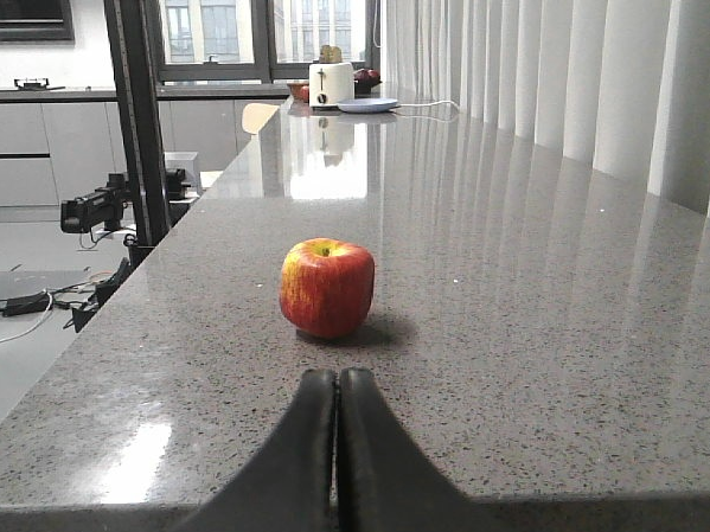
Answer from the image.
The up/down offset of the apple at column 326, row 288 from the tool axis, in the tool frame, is 9.0 centimeters down.
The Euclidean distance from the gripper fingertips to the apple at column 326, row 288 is 28.7 centimeters.
